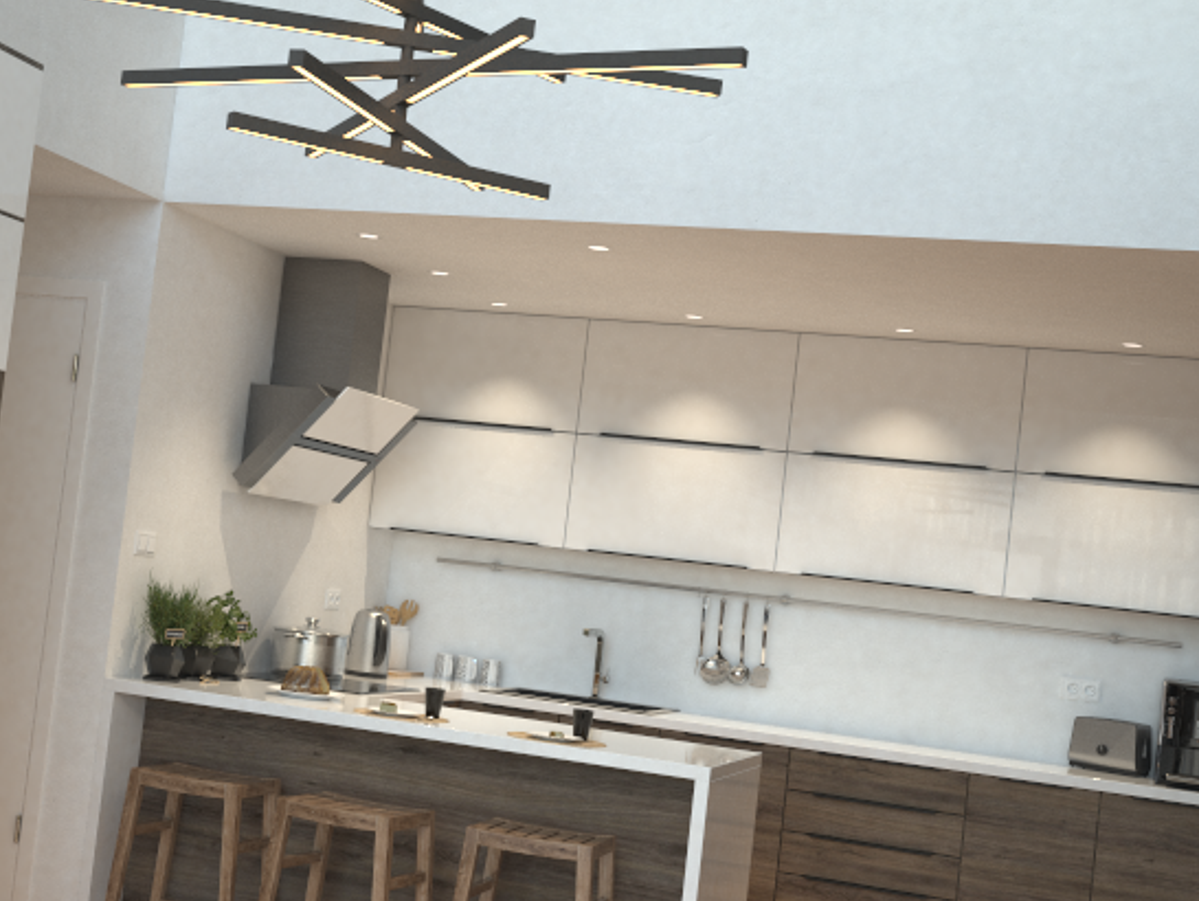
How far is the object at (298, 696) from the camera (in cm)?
641.2
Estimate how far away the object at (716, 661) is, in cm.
792.2
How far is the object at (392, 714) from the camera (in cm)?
610.2
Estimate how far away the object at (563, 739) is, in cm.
588.7
